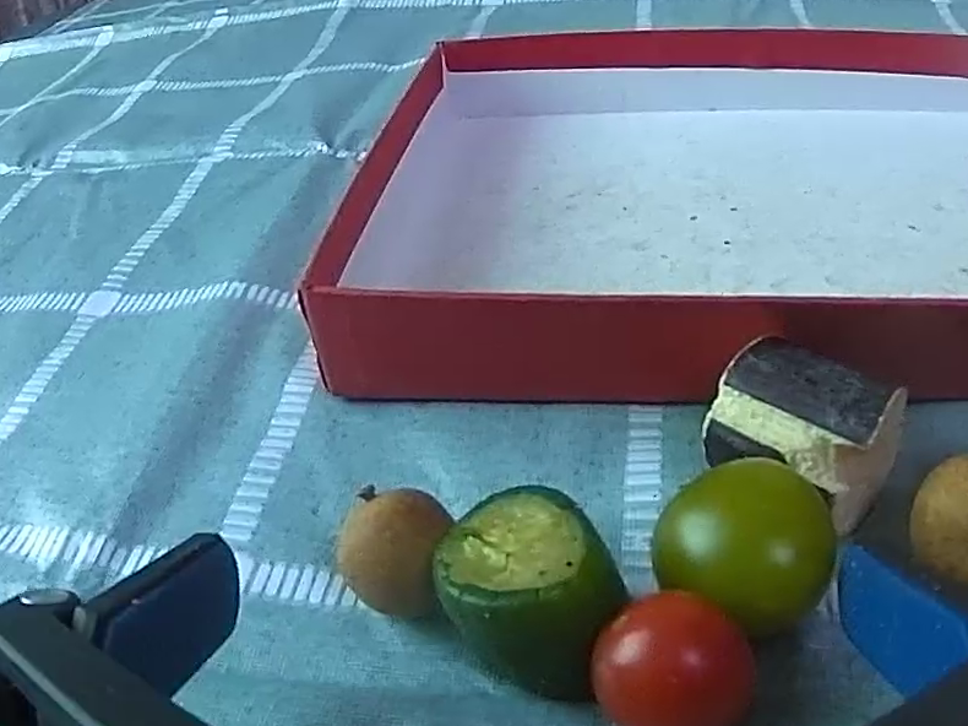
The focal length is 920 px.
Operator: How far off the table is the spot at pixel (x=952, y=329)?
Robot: 25 mm
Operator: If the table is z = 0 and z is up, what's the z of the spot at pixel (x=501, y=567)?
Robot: 25 mm
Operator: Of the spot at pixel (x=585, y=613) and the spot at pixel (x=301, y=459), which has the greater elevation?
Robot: the spot at pixel (x=585, y=613)
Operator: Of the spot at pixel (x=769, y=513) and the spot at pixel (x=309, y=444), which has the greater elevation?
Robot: the spot at pixel (x=769, y=513)
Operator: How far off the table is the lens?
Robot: 148 mm
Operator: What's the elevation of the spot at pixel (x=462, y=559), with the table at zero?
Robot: 24 mm
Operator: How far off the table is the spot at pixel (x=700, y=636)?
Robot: 23 mm
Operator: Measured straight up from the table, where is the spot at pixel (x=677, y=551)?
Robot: 20 mm
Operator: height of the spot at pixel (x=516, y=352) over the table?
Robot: 17 mm
